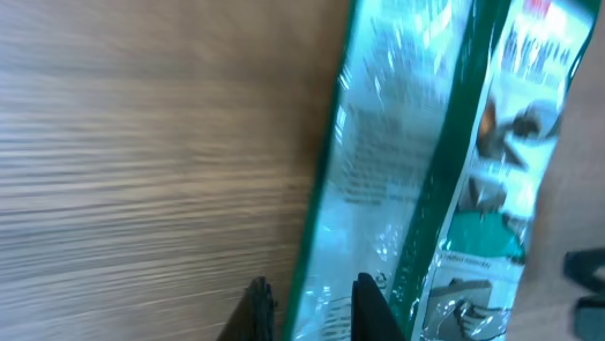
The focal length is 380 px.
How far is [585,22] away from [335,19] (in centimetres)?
13.5

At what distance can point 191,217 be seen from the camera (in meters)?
0.148

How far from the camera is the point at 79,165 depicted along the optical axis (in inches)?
5.21

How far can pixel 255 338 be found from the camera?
6.7cm

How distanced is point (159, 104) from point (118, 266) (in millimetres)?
62

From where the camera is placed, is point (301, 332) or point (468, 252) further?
point (468, 252)

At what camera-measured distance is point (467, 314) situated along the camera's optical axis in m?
0.188

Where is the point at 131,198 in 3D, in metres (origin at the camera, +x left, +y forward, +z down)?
(0.062, 0.140, 0.010)

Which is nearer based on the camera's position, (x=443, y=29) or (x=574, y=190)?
(x=443, y=29)

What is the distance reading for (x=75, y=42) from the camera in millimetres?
126

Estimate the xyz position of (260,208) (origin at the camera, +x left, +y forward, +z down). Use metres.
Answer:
(0.017, 0.157, 0.016)

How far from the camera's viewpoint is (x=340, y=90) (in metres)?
0.156

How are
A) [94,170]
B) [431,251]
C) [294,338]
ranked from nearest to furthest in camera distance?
[94,170]
[294,338]
[431,251]

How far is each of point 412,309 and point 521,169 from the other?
0.089 m

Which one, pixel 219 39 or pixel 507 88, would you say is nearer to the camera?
pixel 219 39

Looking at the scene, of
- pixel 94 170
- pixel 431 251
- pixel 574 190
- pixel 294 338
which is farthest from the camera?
pixel 574 190

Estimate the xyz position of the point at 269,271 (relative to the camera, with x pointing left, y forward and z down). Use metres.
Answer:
(0.014, 0.164, 0.043)

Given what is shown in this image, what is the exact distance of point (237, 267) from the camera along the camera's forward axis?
158 millimetres

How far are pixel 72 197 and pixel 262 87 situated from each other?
78mm

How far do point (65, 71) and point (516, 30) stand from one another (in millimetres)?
185

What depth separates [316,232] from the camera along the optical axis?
0.518 ft

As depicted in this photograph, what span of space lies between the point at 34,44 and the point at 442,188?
168mm

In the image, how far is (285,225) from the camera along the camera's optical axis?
162 millimetres
